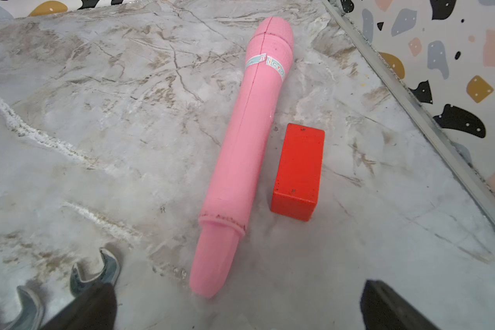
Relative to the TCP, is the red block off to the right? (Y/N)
Y

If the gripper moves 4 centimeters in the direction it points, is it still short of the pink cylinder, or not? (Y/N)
Y

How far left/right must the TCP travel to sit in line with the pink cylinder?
0.4 centimeters to the right

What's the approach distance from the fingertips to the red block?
8.8 centimeters

